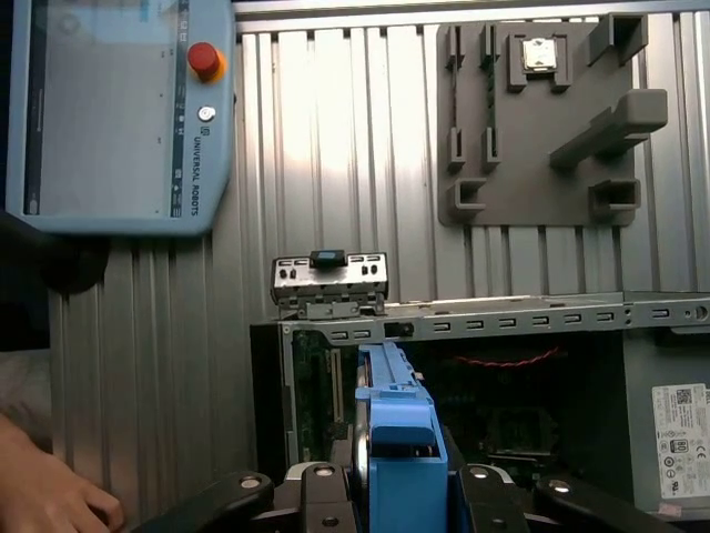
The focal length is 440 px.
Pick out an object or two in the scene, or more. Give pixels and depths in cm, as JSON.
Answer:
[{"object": "teach pendant", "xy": [112, 111], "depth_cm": 44.7}, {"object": "small metal bracket", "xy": [331, 279], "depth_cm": 33.5}, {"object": "grey fixture plate", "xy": [544, 111], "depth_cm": 46.2}]

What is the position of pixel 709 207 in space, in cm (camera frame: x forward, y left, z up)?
(46.2, -37.8, 6.9)

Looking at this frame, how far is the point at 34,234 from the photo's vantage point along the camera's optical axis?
1.348 feet

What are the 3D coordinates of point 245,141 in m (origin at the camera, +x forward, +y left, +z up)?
(0.473, 0.118, 0.141)

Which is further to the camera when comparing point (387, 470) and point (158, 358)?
point (158, 358)

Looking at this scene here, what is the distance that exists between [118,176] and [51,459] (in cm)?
30.6

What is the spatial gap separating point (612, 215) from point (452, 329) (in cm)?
28.1

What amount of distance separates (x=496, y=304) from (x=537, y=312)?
0.087 m

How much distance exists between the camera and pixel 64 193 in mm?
443

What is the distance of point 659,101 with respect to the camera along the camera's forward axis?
323 mm

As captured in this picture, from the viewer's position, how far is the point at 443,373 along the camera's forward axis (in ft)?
1.460

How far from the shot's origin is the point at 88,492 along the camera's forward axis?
0.445 m

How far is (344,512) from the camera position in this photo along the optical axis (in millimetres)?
94

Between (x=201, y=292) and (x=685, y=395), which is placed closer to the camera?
(x=685, y=395)

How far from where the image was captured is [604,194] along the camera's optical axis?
0.447 meters

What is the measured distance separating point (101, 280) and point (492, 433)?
0.441m

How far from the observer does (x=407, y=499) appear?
114 millimetres
